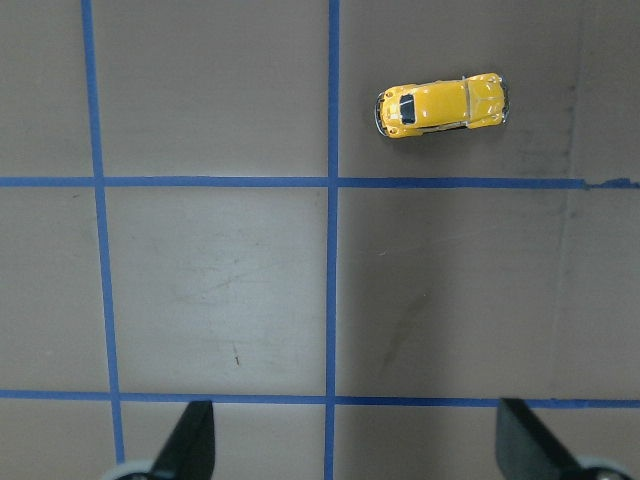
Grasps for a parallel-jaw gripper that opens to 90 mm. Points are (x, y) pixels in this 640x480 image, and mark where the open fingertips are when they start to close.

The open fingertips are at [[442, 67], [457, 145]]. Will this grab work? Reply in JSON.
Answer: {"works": true}

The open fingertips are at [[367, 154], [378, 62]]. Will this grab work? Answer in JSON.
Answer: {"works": false, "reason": "slips"}

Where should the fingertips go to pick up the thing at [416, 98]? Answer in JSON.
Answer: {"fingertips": [[440, 72], [446, 140]]}

